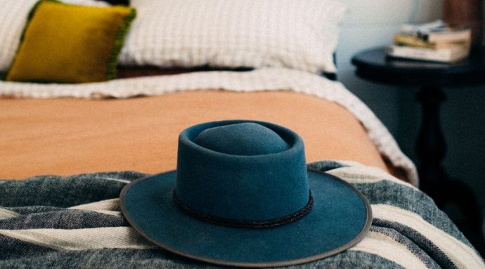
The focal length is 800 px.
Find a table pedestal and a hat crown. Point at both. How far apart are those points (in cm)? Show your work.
Table pedestal: pixel (438, 175), depth ≈ 198.7 cm
Hat crown: pixel (242, 170), depth ≈ 111.7 cm
Difference in the image plane ≈ 49.4 cm
Depth difference = 198.7 - 111.7 = 87.0 cm
Straight-line distance = √(difference in the image plane² + depth difference²) = √(49.4² + 87.0²) = 100.0 cm
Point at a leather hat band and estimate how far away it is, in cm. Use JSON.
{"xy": [242, 221], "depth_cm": 112.9}
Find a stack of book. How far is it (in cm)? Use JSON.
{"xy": [431, 42], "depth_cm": 193.0}
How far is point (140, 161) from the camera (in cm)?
135.8
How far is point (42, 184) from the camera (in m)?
1.23
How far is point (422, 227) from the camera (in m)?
1.18
